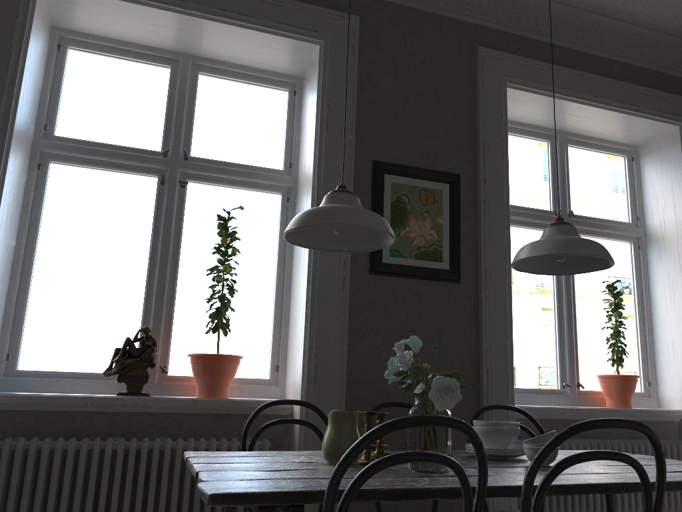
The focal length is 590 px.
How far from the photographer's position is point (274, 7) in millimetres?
3097

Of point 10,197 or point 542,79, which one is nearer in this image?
point 10,197

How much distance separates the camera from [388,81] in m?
3.28

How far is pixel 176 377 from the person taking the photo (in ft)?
9.75

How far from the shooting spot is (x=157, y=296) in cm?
299

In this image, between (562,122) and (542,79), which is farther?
(562,122)

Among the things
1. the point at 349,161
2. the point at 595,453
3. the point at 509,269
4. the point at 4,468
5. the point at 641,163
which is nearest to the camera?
the point at 595,453

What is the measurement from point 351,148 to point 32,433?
1.98 m

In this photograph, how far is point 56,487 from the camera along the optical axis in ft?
8.19

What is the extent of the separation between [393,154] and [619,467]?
1.86m

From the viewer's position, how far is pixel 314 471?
1719 mm

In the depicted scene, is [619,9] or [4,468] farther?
[619,9]

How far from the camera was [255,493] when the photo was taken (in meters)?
1.36

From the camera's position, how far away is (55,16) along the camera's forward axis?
299 centimetres

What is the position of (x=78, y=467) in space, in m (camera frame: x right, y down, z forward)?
(-1.22, 0.90, 2.51)

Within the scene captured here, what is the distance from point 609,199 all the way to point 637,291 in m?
5.18

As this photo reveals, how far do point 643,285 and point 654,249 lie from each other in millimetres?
258

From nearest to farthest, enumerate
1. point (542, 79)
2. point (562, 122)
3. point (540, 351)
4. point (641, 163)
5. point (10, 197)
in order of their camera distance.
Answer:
point (10, 197)
point (542, 79)
point (562, 122)
point (641, 163)
point (540, 351)

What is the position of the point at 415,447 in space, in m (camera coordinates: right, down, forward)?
(0.15, 0.57, 1.76)

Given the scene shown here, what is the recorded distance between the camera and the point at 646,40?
3.91m

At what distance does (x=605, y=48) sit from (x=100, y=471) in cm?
380

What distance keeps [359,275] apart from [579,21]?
2231mm

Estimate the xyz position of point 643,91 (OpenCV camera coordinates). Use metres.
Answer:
(1.82, -1.09, 3.89)
